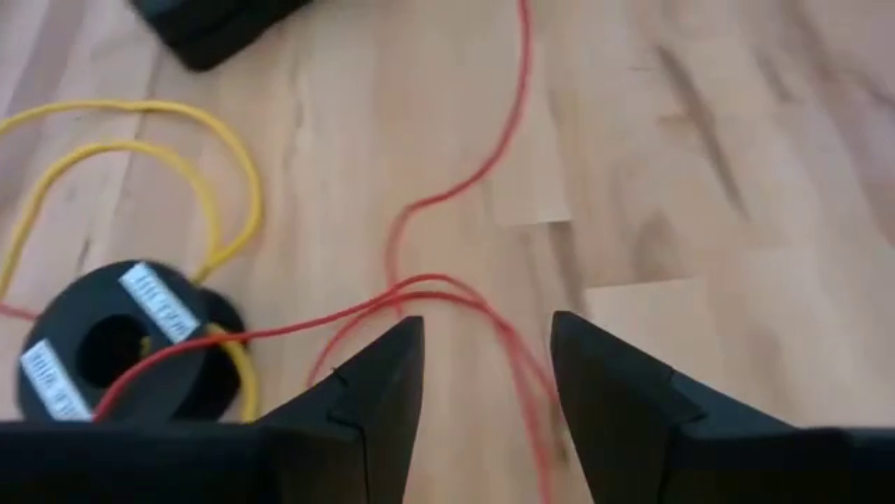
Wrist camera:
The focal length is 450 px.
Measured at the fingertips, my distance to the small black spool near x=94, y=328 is 0.15 m.
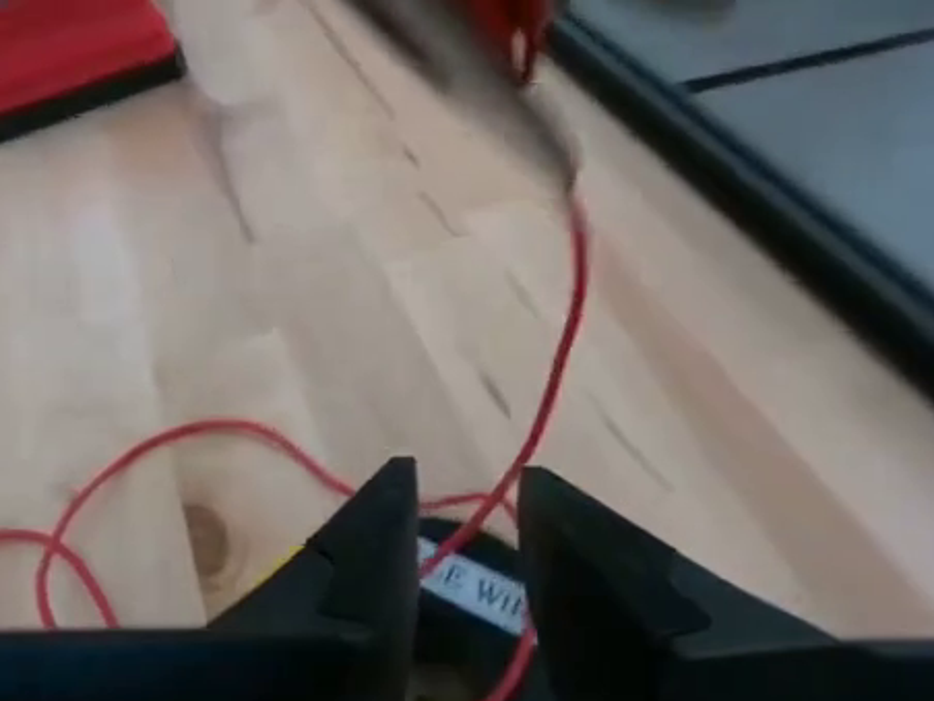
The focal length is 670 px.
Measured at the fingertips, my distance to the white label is 0.04 m.
